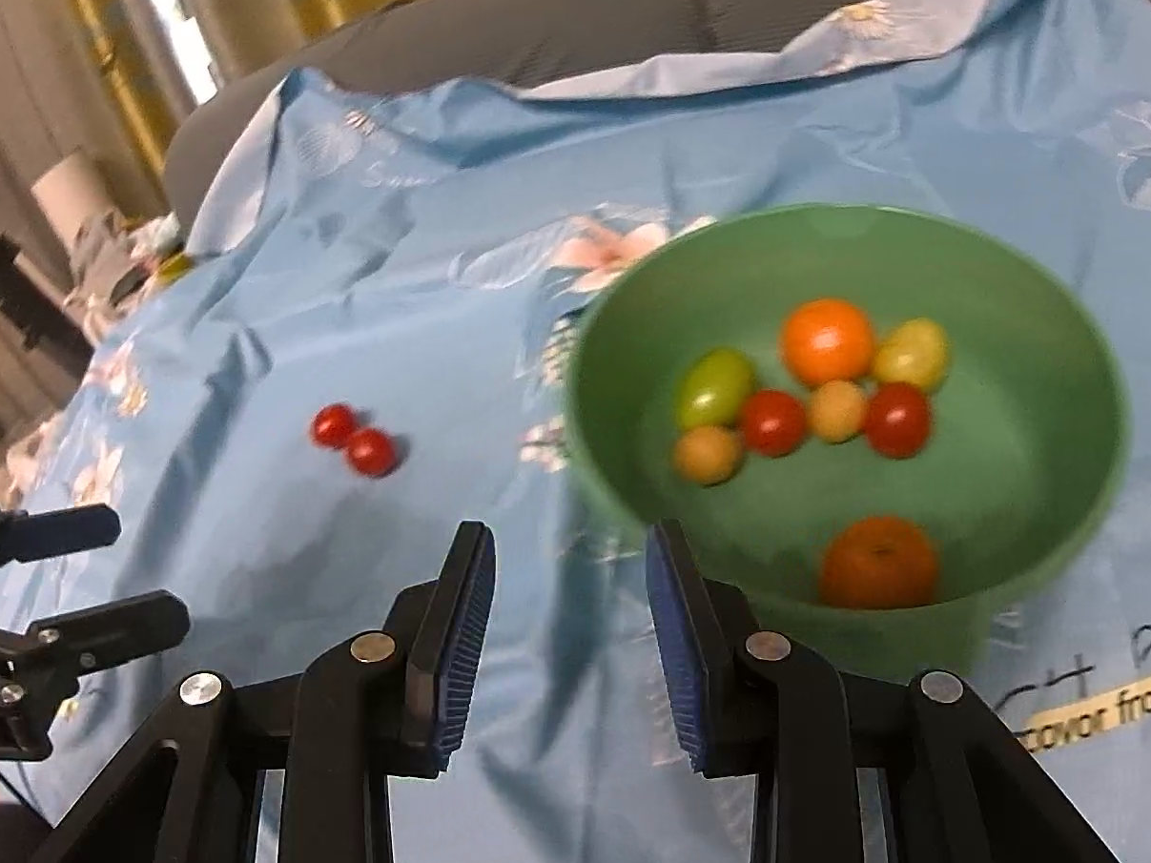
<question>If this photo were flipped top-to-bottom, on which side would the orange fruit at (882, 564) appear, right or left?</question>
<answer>right</answer>
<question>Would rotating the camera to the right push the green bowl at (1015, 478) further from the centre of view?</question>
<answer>no</answer>
